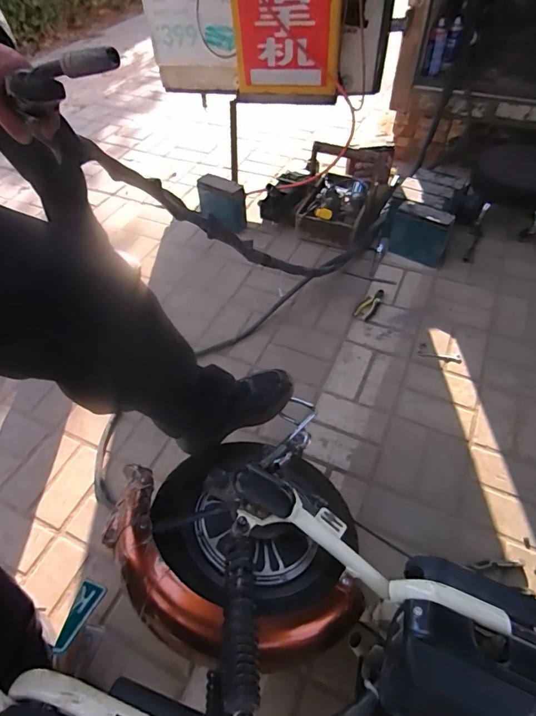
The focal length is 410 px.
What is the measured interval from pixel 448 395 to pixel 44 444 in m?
1.05

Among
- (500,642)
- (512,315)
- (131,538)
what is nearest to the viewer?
(500,642)

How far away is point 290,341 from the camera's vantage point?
3.987 ft

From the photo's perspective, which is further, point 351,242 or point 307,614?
point 351,242

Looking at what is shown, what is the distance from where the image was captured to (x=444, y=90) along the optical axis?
1644 mm

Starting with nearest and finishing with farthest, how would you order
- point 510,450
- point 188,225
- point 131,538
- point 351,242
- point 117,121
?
point 131,538, point 510,450, point 351,242, point 188,225, point 117,121

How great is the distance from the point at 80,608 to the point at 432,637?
1.451 feet

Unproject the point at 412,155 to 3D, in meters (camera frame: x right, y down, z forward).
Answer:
(0.640, -0.899, 1.801)

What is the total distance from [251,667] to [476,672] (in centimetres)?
28.0

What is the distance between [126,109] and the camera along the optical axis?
2.25 meters

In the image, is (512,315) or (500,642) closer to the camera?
(500,642)

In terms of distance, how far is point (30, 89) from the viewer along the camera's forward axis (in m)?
0.41

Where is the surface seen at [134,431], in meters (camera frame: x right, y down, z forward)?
(-0.342, 0.188, 1.044)

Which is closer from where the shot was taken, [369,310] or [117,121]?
[369,310]

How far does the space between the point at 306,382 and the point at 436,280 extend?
60.0 centimetres

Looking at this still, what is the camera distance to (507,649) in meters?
0.51

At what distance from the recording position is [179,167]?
186.6cm

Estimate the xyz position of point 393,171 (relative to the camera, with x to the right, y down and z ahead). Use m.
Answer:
(0.544, -0.809, 1.761)

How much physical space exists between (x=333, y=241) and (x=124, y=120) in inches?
59.55

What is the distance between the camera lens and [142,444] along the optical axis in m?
1.03

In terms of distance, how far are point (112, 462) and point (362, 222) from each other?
1135mm

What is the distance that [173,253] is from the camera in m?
1.57

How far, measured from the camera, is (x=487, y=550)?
834 millimetres
